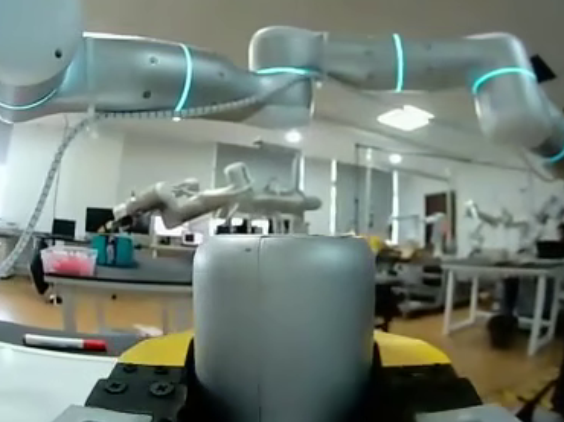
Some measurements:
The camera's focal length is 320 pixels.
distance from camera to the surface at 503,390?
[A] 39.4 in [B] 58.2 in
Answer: [B] 58.2 in
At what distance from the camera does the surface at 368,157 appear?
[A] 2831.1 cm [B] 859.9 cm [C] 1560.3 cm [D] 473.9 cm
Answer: [D] 473.9 cm
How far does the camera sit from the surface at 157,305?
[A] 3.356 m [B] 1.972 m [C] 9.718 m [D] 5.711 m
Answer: [A] 3.356 m
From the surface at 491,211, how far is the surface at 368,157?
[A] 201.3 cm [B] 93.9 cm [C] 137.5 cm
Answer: [A] 201.3 cm
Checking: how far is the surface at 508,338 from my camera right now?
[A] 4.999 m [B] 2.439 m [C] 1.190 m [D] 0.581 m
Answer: [B] 2.439 m
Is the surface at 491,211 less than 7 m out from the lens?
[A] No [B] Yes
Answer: [B] Yes
